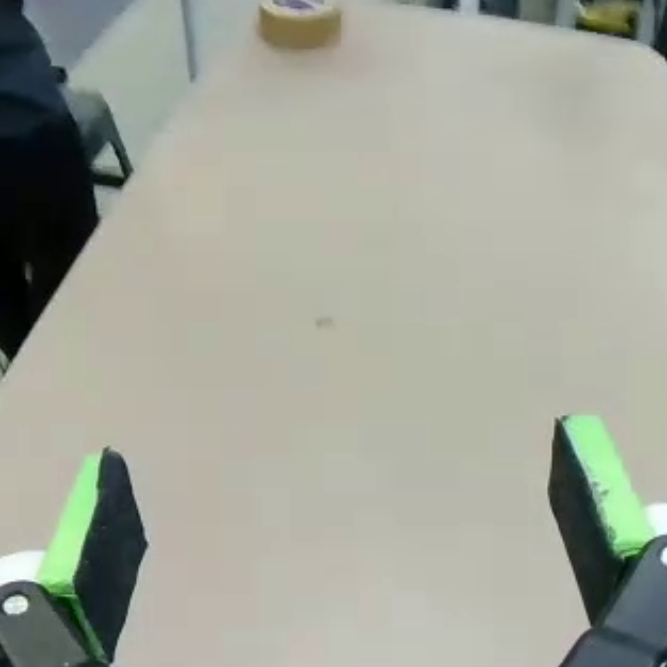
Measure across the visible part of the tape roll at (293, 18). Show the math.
Real size ≈ 10.7 cm
Edges: (258, 20), (342, 20)
Size in the image = 342 − 258 = 84 px
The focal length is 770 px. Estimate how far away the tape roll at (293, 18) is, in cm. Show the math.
Depth = focal length × real size / size in the image = 770 × 10.7 / 84 = 98.1 cm
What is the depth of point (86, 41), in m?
2.812
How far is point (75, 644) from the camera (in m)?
0.095
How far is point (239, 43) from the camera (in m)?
0.979
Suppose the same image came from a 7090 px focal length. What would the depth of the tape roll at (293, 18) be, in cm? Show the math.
Depth = focal length × real size / size in the image = 7090 × 10.7 / 84 = 903.1 cm
